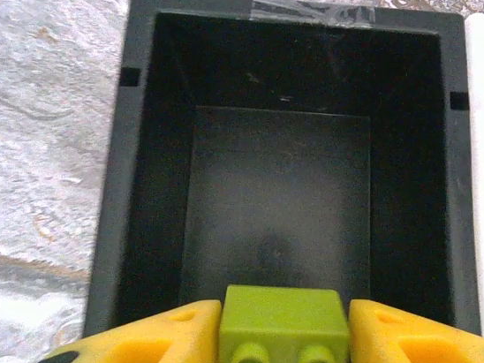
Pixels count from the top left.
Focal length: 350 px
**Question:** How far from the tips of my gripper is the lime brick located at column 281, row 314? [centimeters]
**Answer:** 1.1

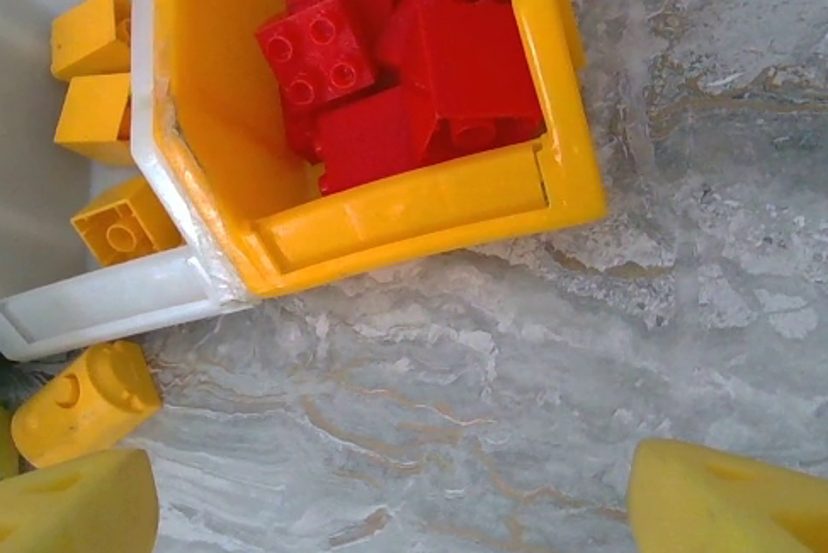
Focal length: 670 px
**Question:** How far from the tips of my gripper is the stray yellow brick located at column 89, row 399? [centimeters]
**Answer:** 19.8

